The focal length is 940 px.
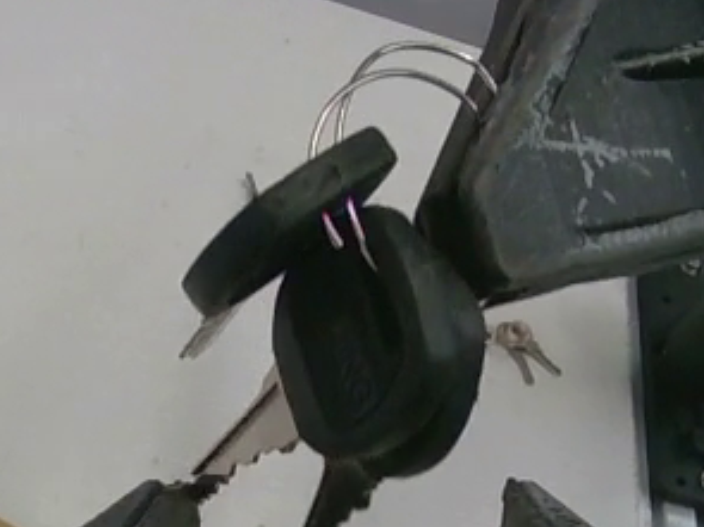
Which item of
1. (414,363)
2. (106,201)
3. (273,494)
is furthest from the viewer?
(106,201)

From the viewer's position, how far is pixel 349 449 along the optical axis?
0.103m

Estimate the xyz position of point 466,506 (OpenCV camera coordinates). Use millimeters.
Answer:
(63, 133, 501)

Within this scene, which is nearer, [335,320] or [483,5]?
[335,320]

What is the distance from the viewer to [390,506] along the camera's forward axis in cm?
48.8

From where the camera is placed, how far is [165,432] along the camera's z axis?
480 millimetres

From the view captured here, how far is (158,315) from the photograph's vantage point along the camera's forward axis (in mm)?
523

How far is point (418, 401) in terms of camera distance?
0.331 feet

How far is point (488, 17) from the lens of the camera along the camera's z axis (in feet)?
2.593

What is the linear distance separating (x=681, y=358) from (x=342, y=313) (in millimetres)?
513

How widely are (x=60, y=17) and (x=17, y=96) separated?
0.268 ft

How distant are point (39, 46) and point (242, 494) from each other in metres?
0.335

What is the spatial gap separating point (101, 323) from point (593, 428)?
29.4 cm

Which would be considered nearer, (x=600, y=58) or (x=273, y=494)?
(x=600, y=58)

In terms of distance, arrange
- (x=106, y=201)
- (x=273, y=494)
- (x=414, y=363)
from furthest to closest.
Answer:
1. (x=106, y=201)
2. (x=273, y=494)
3. (x=414, y=363)

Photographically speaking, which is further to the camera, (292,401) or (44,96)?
(44,96)

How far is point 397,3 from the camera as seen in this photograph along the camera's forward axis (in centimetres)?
78.5

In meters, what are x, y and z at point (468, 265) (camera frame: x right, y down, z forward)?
(0.013, 0.000, 0.108)

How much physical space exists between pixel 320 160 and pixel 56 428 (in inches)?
15.57

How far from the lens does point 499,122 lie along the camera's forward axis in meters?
0.111

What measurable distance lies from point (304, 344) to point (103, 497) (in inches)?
14.76

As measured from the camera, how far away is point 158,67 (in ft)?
2.111

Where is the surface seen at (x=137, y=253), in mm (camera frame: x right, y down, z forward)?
(-124, -5, 544)
